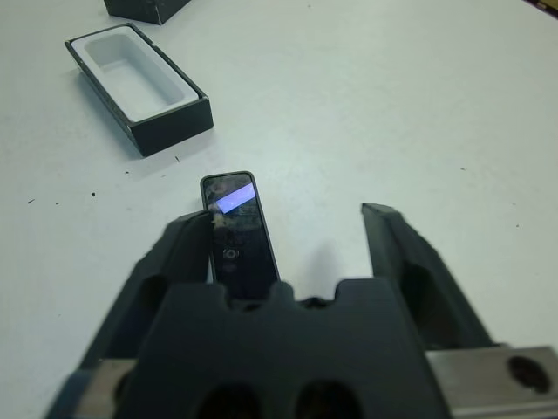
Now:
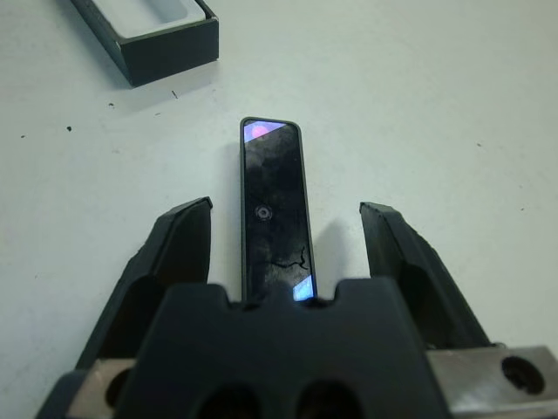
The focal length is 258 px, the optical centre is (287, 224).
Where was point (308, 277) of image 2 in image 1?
hidden
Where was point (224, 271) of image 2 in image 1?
hidden
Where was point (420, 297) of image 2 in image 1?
on the gripper
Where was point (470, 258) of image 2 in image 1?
hidden
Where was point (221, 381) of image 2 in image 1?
on the gripper
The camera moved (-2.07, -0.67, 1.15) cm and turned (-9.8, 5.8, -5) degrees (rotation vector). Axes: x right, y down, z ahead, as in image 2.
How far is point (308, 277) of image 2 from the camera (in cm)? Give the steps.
In image 1: hidden, so can't triangulate
Depth by eye ≈ 9.7 cm
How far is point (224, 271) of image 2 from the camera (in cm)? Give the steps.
In image 1: hidden, so can't triangulate
Depth by eye ≈ 10.6 cm
